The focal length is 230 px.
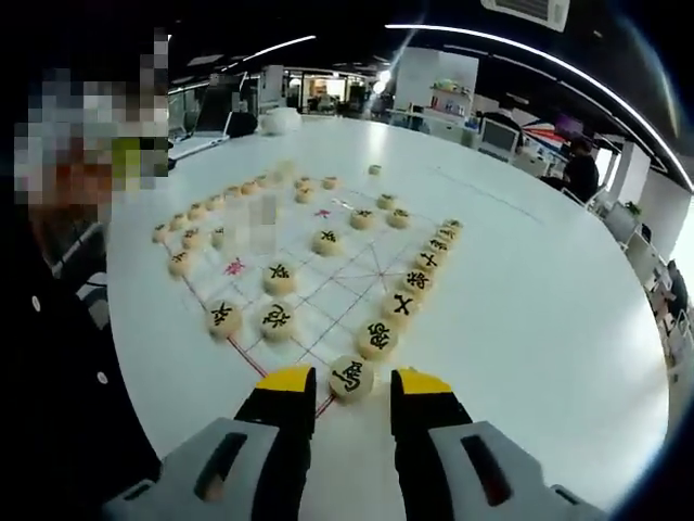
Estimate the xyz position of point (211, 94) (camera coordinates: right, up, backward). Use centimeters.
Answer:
(-58.5, 69.4, -62.3)

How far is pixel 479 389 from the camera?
11.9cm

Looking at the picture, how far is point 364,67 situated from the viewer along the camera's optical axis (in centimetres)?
374.8

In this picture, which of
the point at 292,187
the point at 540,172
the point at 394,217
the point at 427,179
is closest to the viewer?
the point at 394,217

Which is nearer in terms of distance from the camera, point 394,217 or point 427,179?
point 394,217

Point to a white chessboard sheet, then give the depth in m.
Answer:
(345,291), 0.179 m

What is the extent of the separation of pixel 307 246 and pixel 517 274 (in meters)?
0.23

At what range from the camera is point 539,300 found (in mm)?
182

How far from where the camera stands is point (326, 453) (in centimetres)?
9.0

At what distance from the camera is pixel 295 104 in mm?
4429

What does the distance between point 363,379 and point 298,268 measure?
112mm

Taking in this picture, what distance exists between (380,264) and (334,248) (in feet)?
0.14

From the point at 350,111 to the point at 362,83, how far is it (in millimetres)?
765

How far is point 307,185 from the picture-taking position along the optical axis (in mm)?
312

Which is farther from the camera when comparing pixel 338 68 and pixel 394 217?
pixel 338 68

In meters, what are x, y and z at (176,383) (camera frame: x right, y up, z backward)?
(-0.117, -0.081, -0.102)

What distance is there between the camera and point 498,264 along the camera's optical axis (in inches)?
8.71

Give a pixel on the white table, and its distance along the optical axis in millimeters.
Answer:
[521, 315], 167 millimeters

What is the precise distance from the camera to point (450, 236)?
233mm
